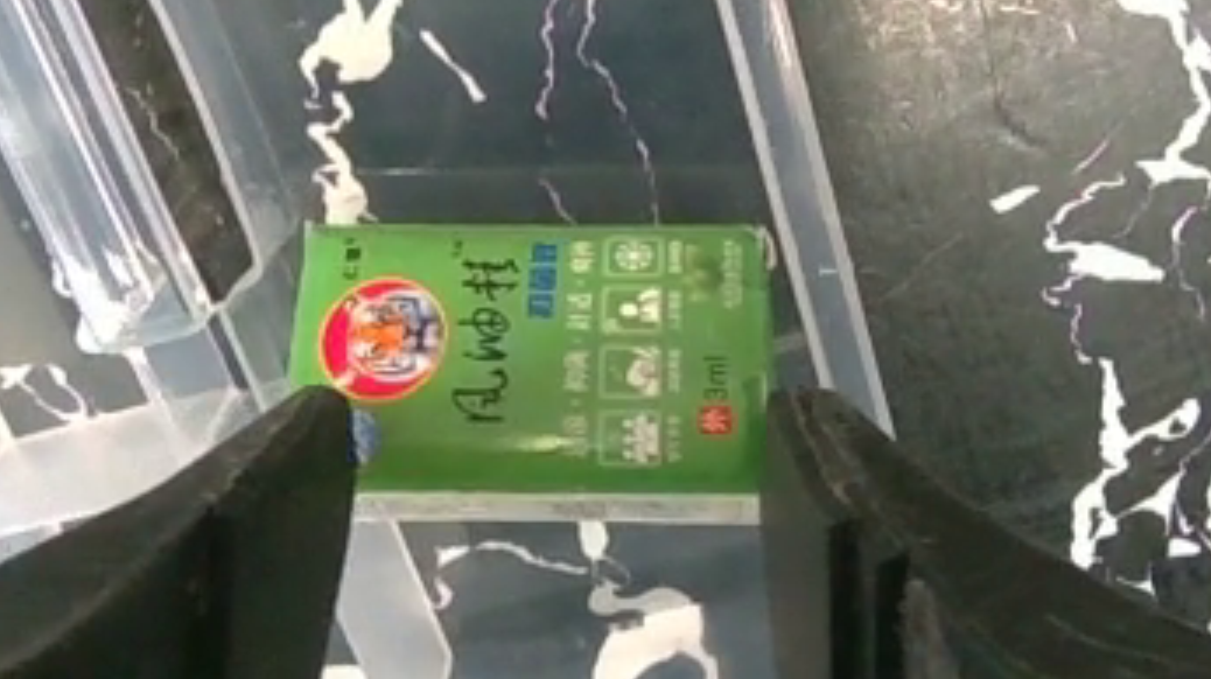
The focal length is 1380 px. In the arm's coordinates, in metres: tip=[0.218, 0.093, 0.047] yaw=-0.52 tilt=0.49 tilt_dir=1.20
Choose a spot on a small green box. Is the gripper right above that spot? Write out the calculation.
Small green box: at (505, 358)
Where the gripper would land: (554, 412)
Error right in the picture ~ -0.006 m
Error up in the picture ~ 0.005 m
Picture right, in the arm's axes = (cos(yaw), sin(yaw)) = (cos(-0.52), sin(-0.52)) = (0.868, -0.497)
Picture up, in the arm's axes = (-sin(yaw), cos(yaw)) = (0.497, 0.868)
Move = error right * picture right + error up * picture up = -0.006 * (0.868, -0.497) + 0.005 * (0.497, 0.868) = (-0.003, 0.007) m
New position = tip + move = (0.218, 0.093) + (-0.003, 0.007) = (0.215, 0.100) m
Length of the move = sqrt((-0.003)**2 + 0.007**2) = 0.008 m
Lined up (within 0.02 m)? 0.008 < 0.02, so yes
